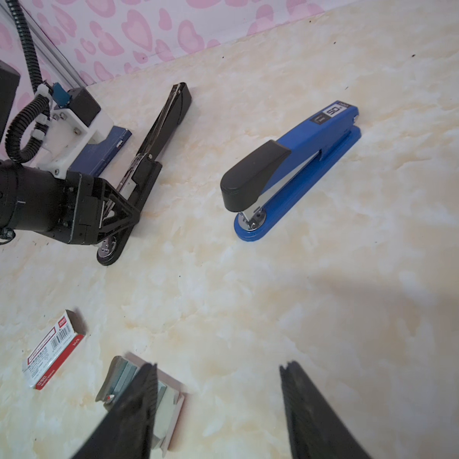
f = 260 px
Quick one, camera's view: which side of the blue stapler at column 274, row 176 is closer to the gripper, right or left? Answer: left
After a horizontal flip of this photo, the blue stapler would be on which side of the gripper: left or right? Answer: left
